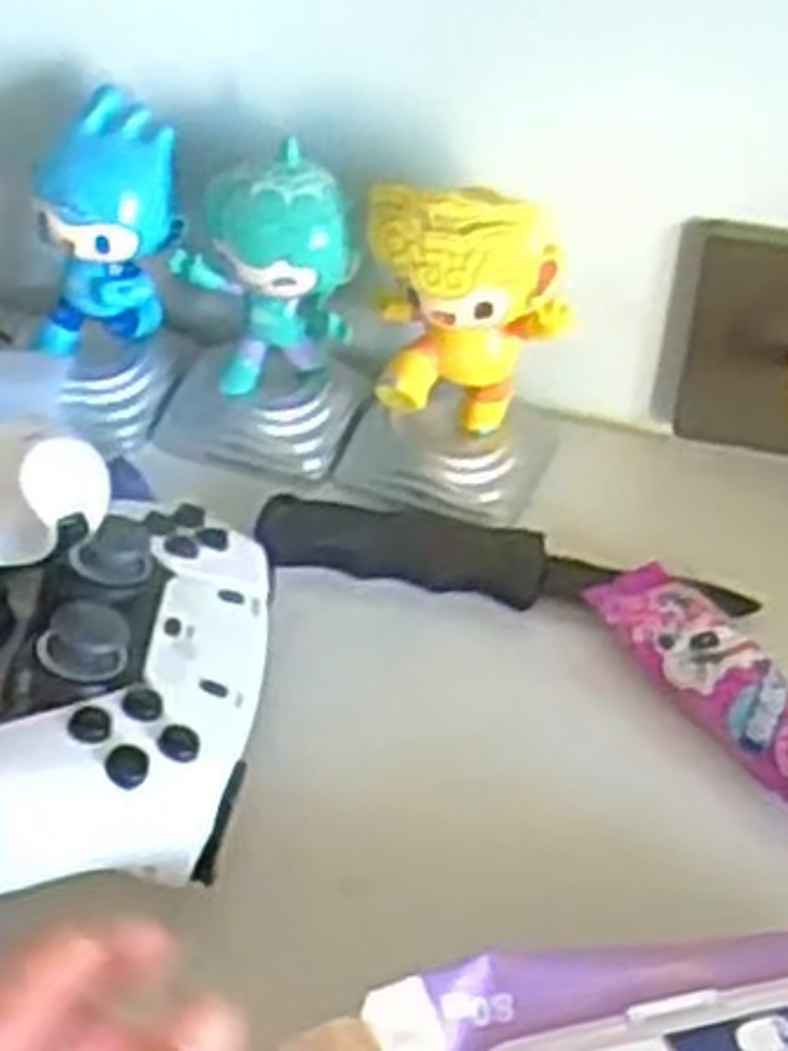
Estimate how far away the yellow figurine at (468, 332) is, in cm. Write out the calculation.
Edge pixels: (479, 187), (441, 513)
Actual span ~ 11.0 cm
Span in pixels = sqrt((479 - 441)**2 + (513 - 187)**2) = 328 px
Focal length ~ 1610 px
Distance = focal length * actual span / span in pixels = 1610 * 11.0 / 328 = 54.0 cm
